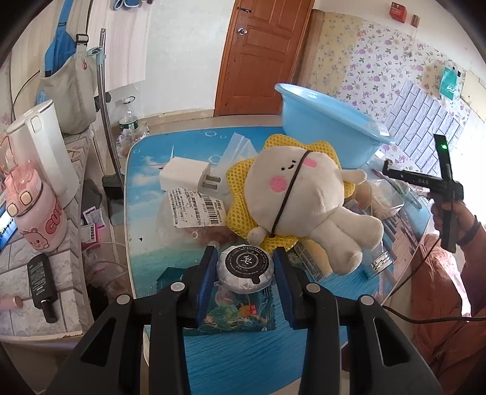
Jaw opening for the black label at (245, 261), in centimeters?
Approximately 2.7 cm.

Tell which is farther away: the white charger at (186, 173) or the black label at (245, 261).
Probably the white charger.

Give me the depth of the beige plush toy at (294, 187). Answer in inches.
That's 5.1 in.

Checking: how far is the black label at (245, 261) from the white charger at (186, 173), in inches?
Approximately 4.2 in.

